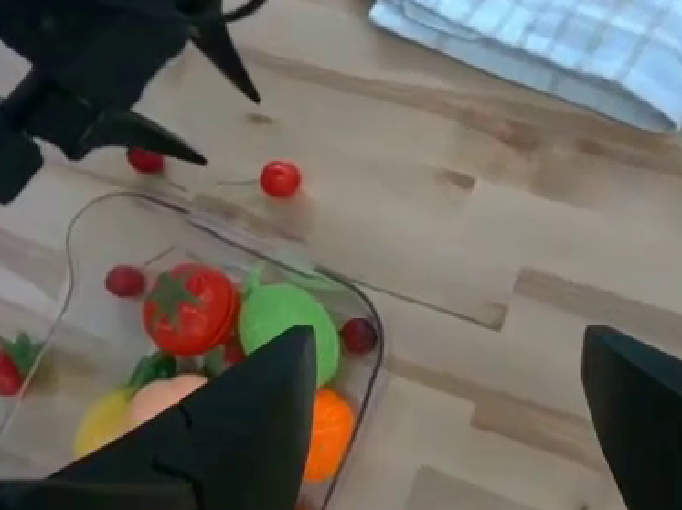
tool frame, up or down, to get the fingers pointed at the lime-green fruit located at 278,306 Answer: down
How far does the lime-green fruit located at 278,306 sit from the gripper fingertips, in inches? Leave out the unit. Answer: 9.4
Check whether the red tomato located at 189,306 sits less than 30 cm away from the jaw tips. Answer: Yes
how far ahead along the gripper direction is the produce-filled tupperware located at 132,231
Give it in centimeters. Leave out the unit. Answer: 28.4
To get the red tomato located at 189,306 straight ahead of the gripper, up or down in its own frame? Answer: down
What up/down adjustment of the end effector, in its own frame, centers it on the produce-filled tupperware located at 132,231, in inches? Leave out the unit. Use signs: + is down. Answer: 2.9
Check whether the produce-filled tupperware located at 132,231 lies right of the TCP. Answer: No
